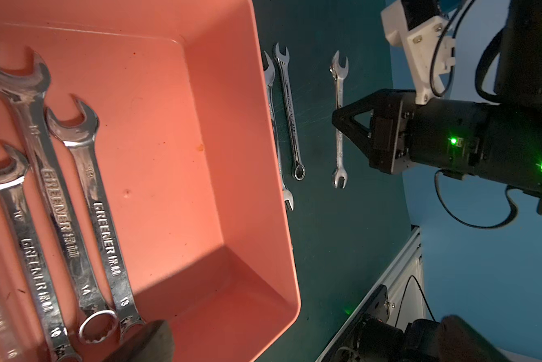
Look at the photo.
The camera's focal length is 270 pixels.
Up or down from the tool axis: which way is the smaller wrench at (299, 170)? down
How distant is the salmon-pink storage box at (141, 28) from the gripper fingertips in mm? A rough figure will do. around 206 millimetres
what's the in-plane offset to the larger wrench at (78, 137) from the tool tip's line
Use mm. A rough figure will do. left by 148 millimetres, then up by 17 millimetres
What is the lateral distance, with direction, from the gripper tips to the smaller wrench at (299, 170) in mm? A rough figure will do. left by 11 millimetres
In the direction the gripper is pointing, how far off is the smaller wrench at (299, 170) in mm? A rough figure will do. around 232 millimetres
